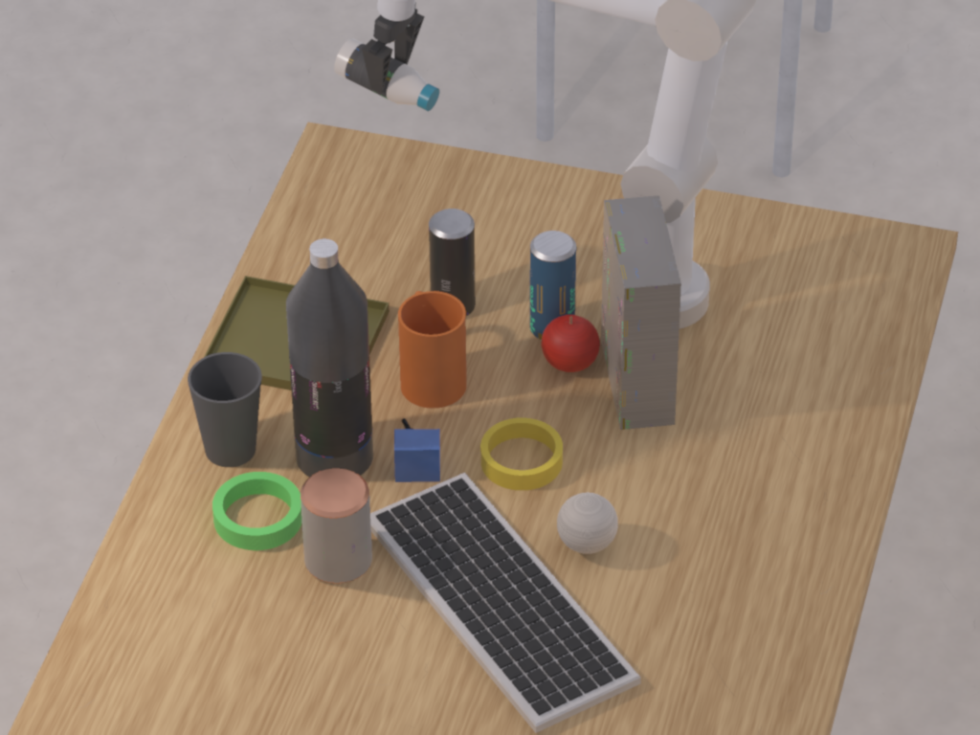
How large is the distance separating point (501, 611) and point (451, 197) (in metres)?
0.706

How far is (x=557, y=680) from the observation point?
3.558m

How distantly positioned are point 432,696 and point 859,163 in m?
1.989

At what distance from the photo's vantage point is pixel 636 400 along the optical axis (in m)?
3.827

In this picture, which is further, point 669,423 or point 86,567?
point 86,567

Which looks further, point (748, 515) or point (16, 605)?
point (16, 605)

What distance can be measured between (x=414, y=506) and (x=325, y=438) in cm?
12.4

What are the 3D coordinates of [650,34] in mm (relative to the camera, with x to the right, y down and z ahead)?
(263, -546, 5570)

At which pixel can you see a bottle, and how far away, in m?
(329, 367), 3.675 m

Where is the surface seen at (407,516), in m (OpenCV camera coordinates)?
(-0.091, 0.164, 3.735)

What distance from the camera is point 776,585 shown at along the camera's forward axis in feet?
12.073

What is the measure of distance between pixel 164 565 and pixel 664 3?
0.818 meters

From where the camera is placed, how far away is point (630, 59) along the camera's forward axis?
552.2cm

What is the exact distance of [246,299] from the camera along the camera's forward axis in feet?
13.182

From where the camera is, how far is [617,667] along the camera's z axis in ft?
11.718

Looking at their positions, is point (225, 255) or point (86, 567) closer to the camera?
point (86, 567)

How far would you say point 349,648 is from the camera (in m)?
3.616

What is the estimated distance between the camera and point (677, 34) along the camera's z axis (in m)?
3.680
